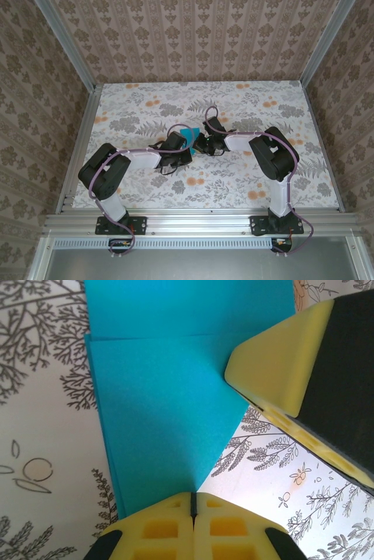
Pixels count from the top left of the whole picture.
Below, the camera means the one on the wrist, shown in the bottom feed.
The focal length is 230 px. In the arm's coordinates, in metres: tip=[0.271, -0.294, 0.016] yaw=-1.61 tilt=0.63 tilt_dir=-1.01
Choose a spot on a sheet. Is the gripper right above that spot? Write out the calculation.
Sheet: at (164, 408)
Going straight down, the gripper lands at: (190, 501)
Gap right in the image ≈ -0.012 m
Gap up in the image ≈ 0.041 m
Image right, in the arm's axes = (cos(yaw), sin(yaw)) = (cos(-1.61), sin(-1.61)) = (-0.039, -0.999)
Image up, in the arm's axes = (-sin(yaw), cos(yaw)) = (0.999, -0.039)
Move = gap right × image right + gap up × image up = -0.012 × (-0.039, -0.999) + 0.041 × (0.999, -0.039) = (0.041, 0.010) m
New position = tip + move = (0.271, -0.294) + (0.041, 0.010) = (0.312, -0.284) m
Distance to move = √(0.041² + 0.010²) = 0.042 m
Lined up (within 0.02 m)? 0.042 ≥ 0.02, so no
